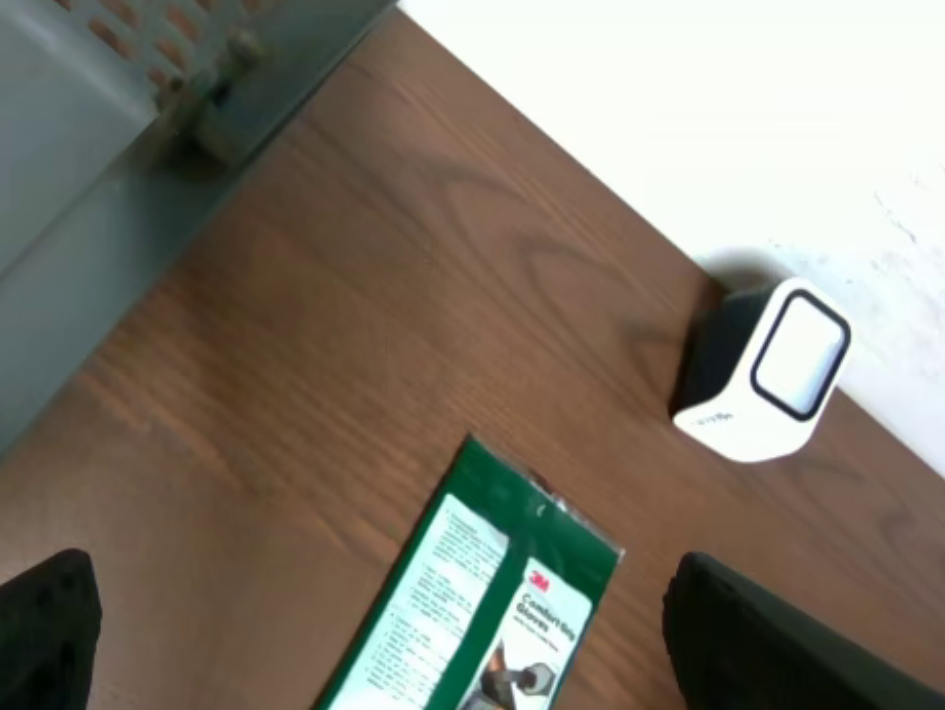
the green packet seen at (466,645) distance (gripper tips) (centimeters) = 33.3
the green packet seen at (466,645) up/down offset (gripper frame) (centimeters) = down: 25.7
